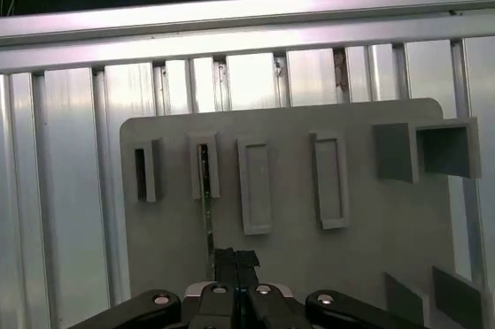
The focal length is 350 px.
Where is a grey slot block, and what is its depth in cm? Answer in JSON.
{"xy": [328, 144], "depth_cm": 21.3}
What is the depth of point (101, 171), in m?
0.23
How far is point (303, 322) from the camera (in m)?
0.09
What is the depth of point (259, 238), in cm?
21.9
